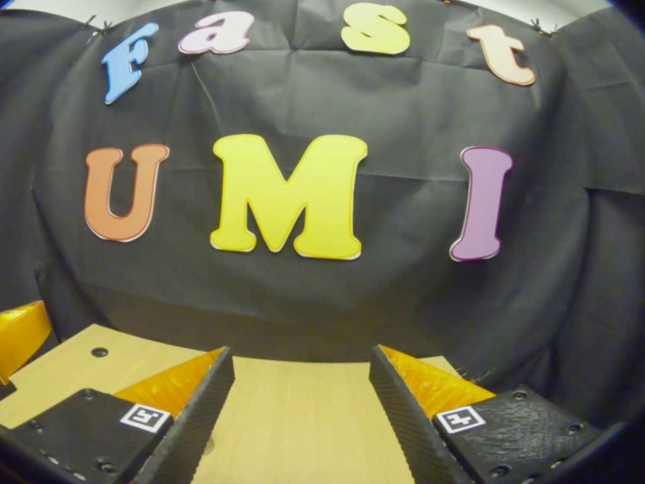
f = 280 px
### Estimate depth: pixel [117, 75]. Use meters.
Pixel [117, 75] sits about 0.517 meters away.

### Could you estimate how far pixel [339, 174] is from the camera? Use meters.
The depth is 0.577 meters.

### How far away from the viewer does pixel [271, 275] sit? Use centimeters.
The depth is 61.9 centimeters.

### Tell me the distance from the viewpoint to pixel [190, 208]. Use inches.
Around 23.6 inches.

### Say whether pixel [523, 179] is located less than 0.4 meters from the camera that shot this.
No

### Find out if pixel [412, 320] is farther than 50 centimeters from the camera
Yes

